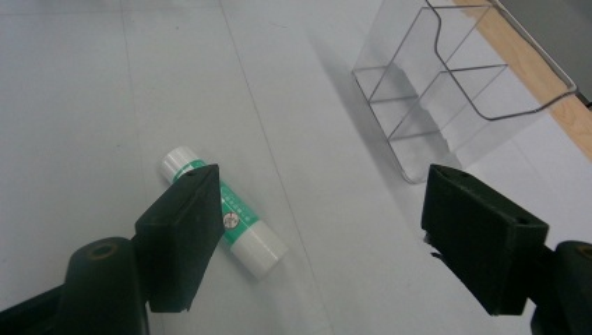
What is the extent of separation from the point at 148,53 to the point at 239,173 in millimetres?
138

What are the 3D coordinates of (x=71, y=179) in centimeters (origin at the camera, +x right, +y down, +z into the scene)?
(-14.5, 0.8, 19.6)

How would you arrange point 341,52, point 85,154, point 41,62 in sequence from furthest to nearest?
point 341,52
point 41,62
point 85,154

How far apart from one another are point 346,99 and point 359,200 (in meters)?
0.097

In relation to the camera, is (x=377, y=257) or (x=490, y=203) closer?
(x=490, y=203)

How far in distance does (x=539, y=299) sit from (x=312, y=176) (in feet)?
0.556

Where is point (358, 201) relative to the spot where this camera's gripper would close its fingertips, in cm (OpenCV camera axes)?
(3.8, 1.9, 11.4)

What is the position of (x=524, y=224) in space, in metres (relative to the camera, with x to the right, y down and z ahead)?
(0.050, 0.013, 0.066)

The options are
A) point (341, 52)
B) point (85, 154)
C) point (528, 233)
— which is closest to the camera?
point (528, 233)

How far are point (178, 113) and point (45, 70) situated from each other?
10.6cm

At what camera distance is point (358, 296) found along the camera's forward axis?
0.194m

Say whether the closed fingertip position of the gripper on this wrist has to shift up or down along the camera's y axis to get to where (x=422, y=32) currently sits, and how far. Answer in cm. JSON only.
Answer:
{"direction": "up", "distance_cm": 9.4}

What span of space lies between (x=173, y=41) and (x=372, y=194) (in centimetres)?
21.7

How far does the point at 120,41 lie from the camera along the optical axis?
0.258 m

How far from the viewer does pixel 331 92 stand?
0.273m

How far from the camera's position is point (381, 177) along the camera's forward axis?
9.43 inches

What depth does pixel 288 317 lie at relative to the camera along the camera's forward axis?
0.181m

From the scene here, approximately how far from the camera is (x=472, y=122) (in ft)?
0.574

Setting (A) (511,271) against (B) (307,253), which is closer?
(A) (511,271)

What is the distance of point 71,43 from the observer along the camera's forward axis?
0.811 ft

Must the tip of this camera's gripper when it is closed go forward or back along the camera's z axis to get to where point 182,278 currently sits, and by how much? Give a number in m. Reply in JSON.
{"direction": "back", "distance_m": 0.043}

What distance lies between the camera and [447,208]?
0.088 m

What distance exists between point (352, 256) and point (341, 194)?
0.045 m

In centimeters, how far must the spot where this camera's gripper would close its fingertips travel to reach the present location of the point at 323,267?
10.5

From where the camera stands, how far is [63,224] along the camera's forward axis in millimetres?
182

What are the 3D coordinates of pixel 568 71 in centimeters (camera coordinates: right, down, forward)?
(112.4, -39.2, 124.1)

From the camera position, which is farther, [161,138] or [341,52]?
[341,52]
